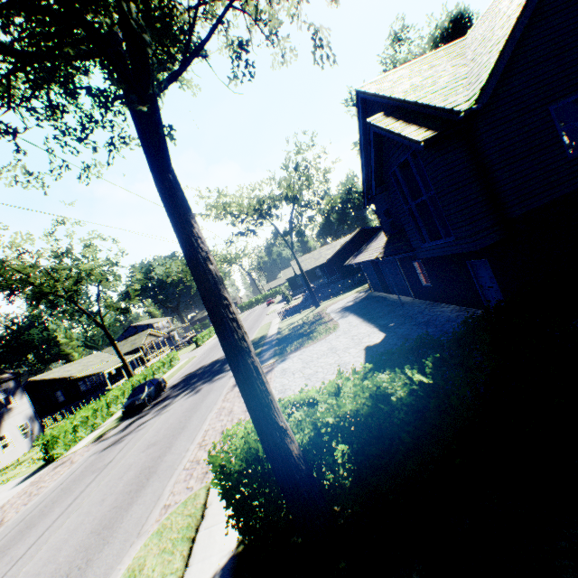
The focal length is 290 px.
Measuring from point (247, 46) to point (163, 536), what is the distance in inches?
419

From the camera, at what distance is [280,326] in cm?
3241

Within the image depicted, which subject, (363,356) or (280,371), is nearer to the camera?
(363,356)

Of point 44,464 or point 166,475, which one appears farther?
point 44,464

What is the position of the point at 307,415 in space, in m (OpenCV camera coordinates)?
(0.35, 2.40, 5.47)

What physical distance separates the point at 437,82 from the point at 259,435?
12870mm

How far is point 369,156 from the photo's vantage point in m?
12.1

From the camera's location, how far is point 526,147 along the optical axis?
8.56 m

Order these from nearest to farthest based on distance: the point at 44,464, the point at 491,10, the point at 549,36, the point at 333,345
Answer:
the point at 549,36 < the point at 491,10 < the point at 333,345 < the point at 44,464

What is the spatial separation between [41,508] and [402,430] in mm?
16301

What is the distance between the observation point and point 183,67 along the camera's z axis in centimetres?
626

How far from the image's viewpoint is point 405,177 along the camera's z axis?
1298cm

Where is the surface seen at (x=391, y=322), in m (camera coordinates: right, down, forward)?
(5.72, 1.89, 16.12)

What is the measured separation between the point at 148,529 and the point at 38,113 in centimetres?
1130

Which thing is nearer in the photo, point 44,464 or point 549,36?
point 549,36

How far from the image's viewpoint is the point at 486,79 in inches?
315

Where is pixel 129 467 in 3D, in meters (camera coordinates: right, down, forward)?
(-7.00, 7.84, 12.70)

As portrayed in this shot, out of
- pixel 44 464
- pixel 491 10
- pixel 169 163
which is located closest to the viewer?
pixel 169 163

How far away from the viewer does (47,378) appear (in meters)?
40.5

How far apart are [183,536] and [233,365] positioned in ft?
17.1

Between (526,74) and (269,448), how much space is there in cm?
1215

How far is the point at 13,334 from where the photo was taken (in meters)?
72.5

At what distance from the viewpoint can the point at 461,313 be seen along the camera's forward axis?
12914mm
